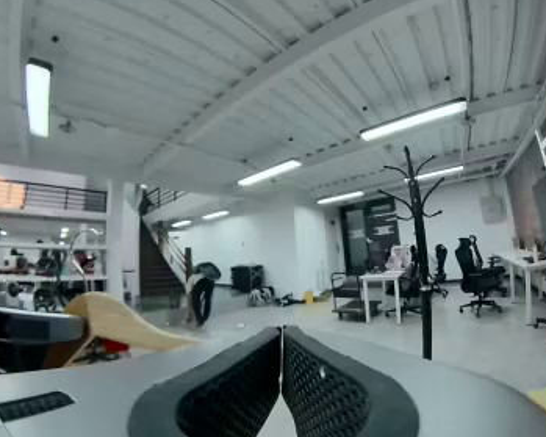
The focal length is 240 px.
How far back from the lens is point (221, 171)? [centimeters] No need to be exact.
about 450 cm
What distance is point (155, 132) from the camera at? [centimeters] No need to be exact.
about 294 cm
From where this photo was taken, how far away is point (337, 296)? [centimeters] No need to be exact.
about 381 cm
